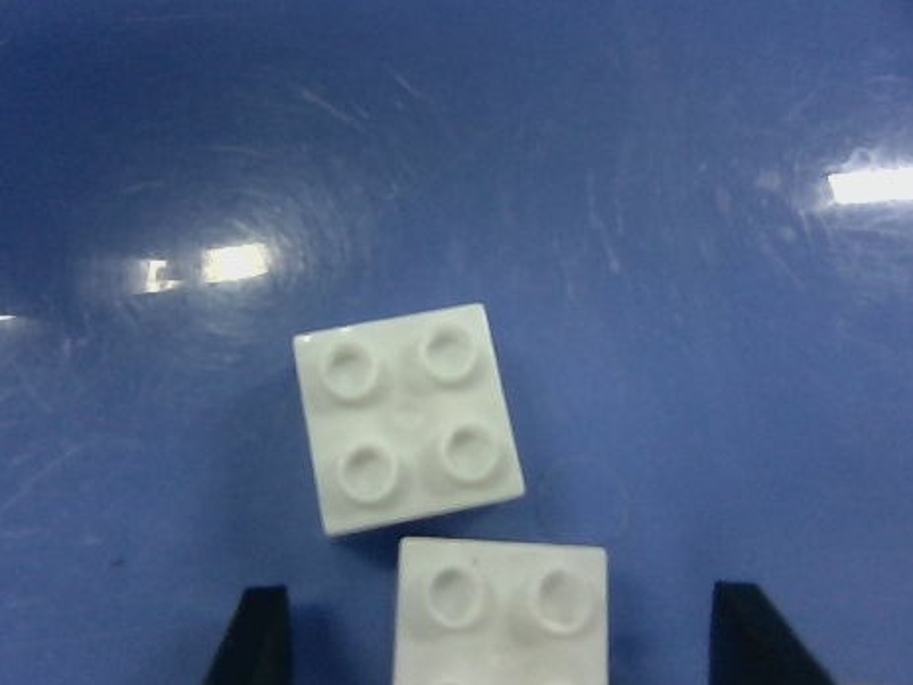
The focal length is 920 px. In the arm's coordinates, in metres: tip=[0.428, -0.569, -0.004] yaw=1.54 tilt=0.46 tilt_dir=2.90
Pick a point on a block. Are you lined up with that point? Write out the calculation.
Block: at (411, 437)
Going straight down, the gripper lands at: (497, 624)
Error right in the image ≈ -0.017 m
Error up in the image ≈ 0.028 m
Image right, in the arm's axes = (cos(yaw), sin(yaw)) = (cos(1.54), sin(1.54)) = (0.031, 1.000)
Image up, in the arm's axes = (-sin(yaw), cos(yaw)) = (-1.000, 0.031)
Move = error right × image right + error up × image up = -0.017 × (0.031, 1.000) + 0.028 × (-1.000, 0.031) = (-0.029, -0.016) m
Goal = tip + move = (0.428, -0.569) + (-0.029, -0.016) = (0.399, -0.585) m
Length of the move = √((-0.029)² + (-0.016)²) = 0.033 m
Lined up (within 0.02 m)? 0.033 ≥ 0.02, so no
